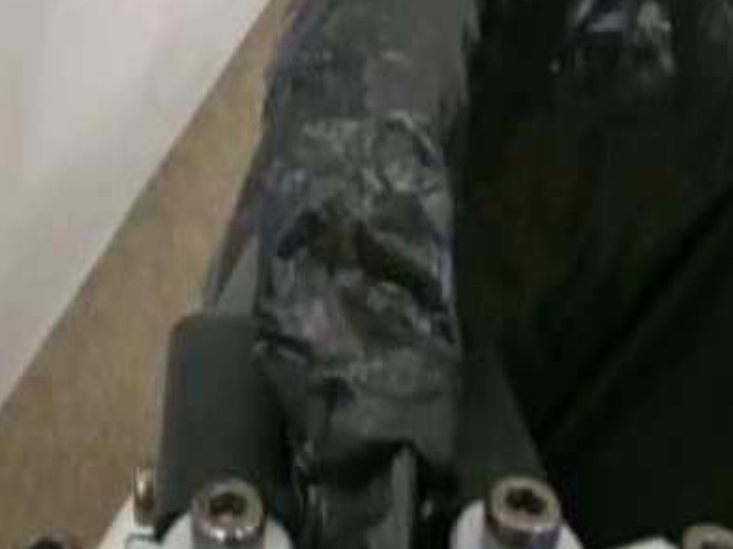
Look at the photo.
<question>Check: the spot at pixel x=38, y=195 nearer than 60 cm to camera? Format: JSON</question>
<answer>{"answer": true}</answer>
<question>For this image, determine the depth of the spot at pixel x=694, y=72. Answer in centimeters. Format: JSON</question>
<answer>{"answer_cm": 18.3}</answer>
<question>How far off is the spot at pixel x=306, y=461 from whoever took this picture, in centimeters? Format: JSON</question>
<answer>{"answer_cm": 9.9}</answer>
<question>Is the spot at pixel x=150, y=291 further back in the scene than the spot at pixel x=441, y=433? Format: JSON</question>
<answer>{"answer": true}</answer>
